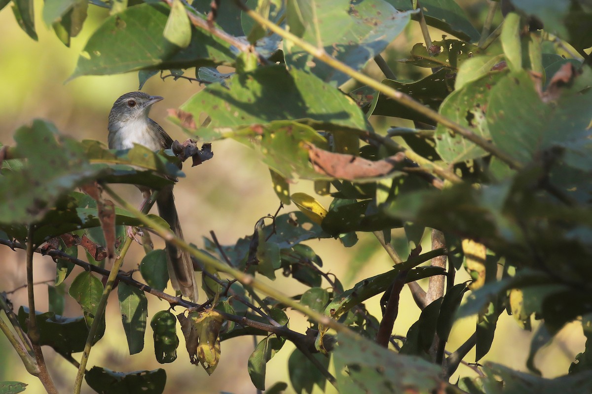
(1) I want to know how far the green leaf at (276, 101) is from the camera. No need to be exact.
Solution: 61 centimeters, roughly.
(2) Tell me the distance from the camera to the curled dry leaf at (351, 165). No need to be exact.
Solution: 58 centimeters, roughly.
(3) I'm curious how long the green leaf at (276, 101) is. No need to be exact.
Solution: It measures roughly 11 centimeters.
